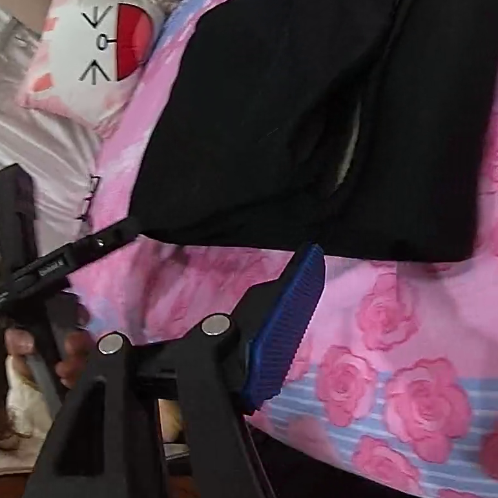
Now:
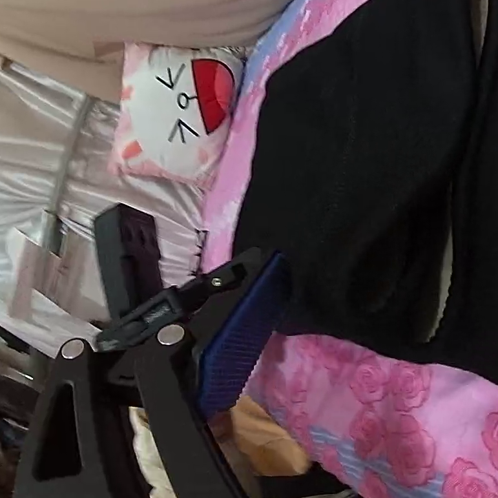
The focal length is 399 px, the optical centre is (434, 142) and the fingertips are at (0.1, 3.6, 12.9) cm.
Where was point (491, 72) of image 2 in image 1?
[405, 12]
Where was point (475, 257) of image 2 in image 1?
[375, 141]
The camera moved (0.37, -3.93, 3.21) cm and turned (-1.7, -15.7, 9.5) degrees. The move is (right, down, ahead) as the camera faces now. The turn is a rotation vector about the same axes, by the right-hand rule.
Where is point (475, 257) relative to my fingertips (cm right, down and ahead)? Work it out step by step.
Match in image 1: (375, 141)
Lens distortion: small
Without the rotation = (375, 141) rotated by (1.7, 15.7, -9.5) degrees = (484, 130)
Shift in y = 130 - 257 = -127 px
Pixels from centre = 130 - 142 = -12 px
Depth = (focal length * move down - pixels from centre * move ahead) / shift = (399 * (-3.93) - (-12) * 3.21) / (-127) = (-1568.07 - (-38.52)) / (-127) = -1529.55 / (-127) = 12.0 cm
Right of the camera: about 1.3 cm
Down from the camera: about 3.6 cm
From the fingertips = (right, down, depth) - fingertips = (1.3, 3.6, 12.0) - (0.1, 3.6, 12.9) = (1.2, 0.0, -0.9) cm
Between the fingers? yes
